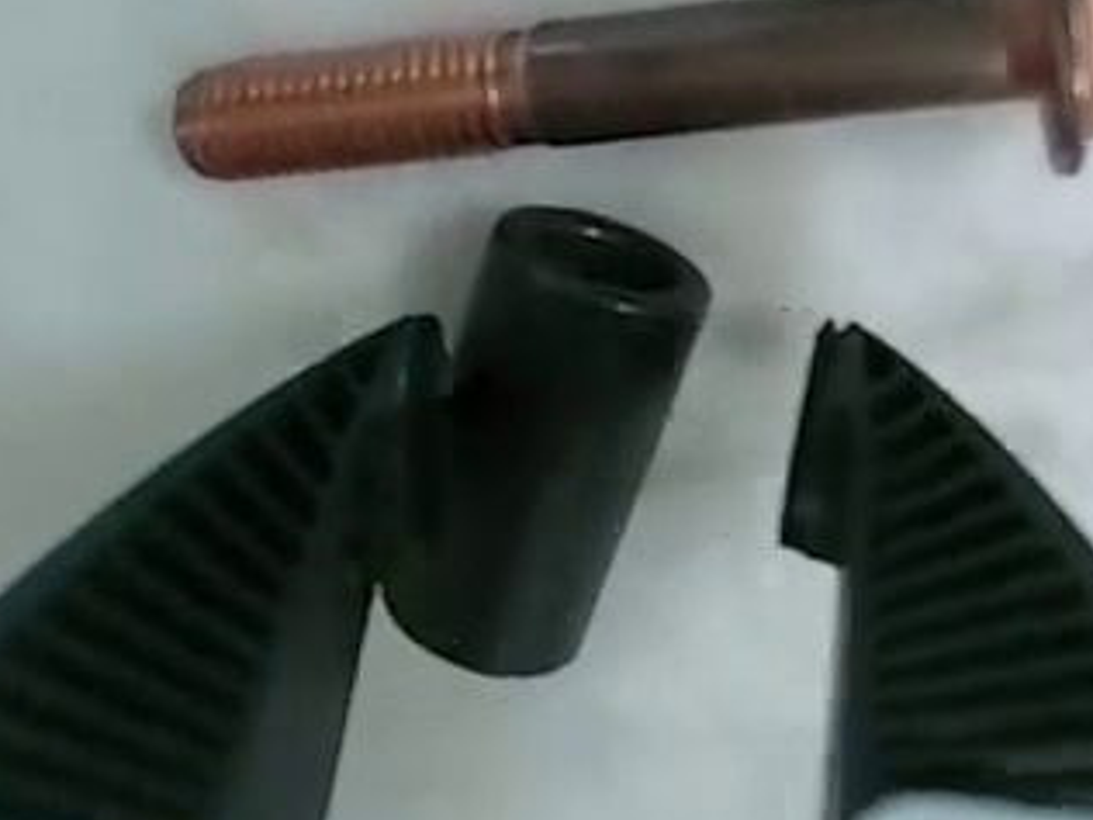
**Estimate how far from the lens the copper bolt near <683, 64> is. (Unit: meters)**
0.121 meters

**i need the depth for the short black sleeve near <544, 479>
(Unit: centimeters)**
12.4 centimeters

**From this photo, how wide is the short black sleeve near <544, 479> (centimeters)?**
1.8 centimeters

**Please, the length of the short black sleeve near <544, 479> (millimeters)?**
39 millimeters

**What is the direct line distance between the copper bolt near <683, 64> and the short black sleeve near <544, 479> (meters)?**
0.035 meters

